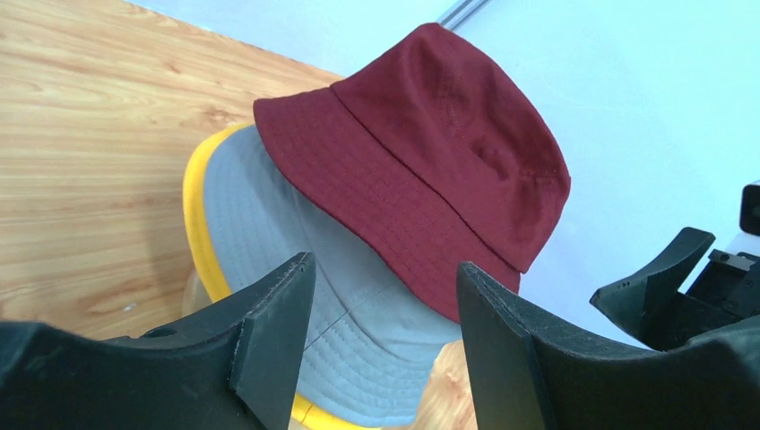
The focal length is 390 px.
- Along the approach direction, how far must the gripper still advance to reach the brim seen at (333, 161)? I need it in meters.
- 0.082 meters more.
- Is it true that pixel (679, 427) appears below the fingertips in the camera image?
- Yes.
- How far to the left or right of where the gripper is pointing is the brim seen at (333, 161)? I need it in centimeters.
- 3.1 centimeters left.
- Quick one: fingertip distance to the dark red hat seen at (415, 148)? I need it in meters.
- Looks like 0.095 meters.
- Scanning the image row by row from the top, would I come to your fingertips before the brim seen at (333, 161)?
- No.
